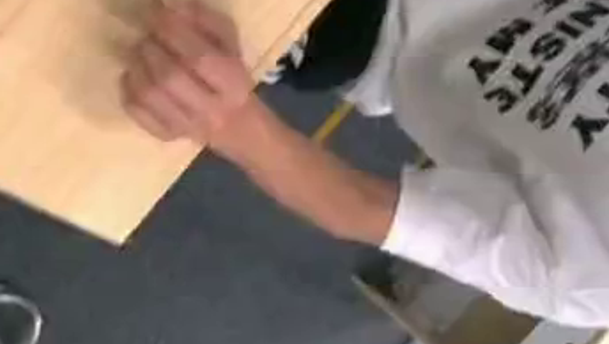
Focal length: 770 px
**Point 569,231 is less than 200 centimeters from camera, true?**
yep

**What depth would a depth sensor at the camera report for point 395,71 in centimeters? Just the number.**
97.3

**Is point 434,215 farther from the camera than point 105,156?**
yep

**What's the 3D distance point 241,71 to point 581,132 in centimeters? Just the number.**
40.8

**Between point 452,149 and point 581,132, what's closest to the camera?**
point 581,132

